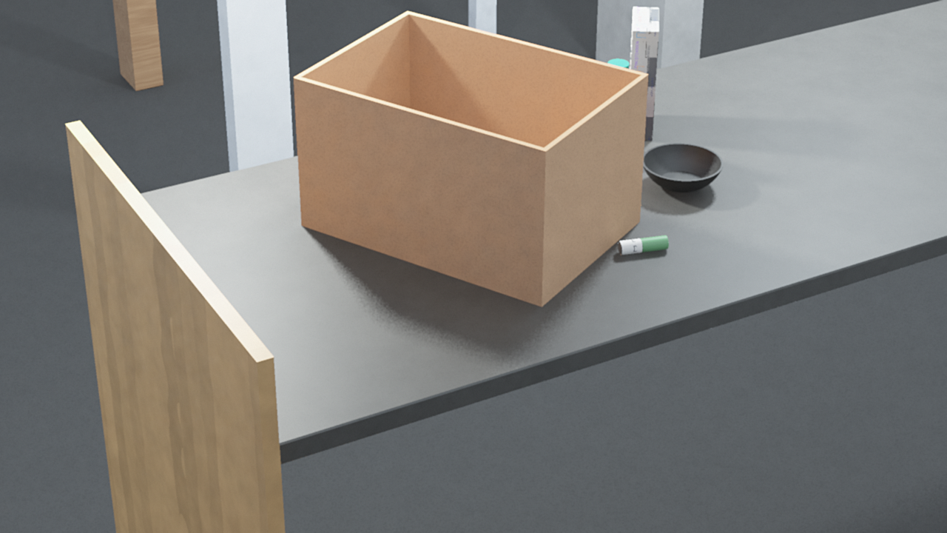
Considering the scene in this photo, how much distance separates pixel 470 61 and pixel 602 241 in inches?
12.86

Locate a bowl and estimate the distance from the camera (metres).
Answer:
[682,166], 2.616 metres

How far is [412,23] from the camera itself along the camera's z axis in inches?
100.58

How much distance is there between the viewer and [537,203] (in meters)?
2.238

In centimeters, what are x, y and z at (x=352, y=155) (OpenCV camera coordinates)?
(-15.7, -14.4, 237.3)

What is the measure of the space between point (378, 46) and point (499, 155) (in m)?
0.356

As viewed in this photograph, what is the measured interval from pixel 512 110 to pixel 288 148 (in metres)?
1.704

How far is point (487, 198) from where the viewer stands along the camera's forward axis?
2278 millimetres

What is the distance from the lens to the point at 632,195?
245.0 cm

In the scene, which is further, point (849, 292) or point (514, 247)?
point (849, 292)

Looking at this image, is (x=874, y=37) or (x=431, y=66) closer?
(x=431, y=66)

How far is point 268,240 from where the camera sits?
2.450 m

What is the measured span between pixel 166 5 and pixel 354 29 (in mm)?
588

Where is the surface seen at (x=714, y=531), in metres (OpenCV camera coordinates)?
(0.437, 0.480, 3.322)

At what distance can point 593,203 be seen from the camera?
2352 millimetres

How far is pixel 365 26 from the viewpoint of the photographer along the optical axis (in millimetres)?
5274

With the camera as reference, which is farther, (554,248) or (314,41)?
(314,41)

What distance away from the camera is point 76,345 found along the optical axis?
3.840 metres
